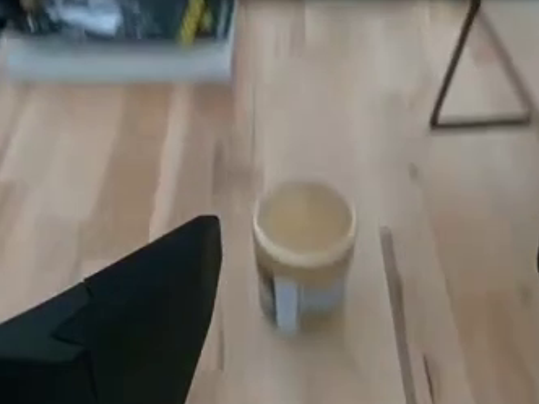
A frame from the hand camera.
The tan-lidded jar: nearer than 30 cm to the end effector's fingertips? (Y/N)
Y
